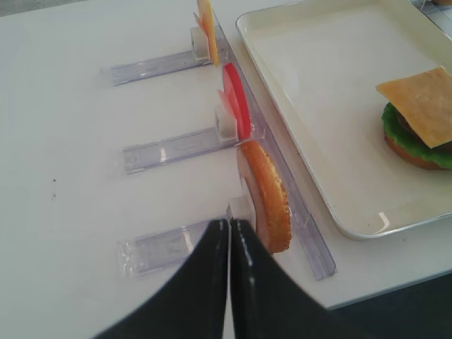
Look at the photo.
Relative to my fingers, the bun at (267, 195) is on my right.
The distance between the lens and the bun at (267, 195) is 10 inches.
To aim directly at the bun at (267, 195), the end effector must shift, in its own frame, down.
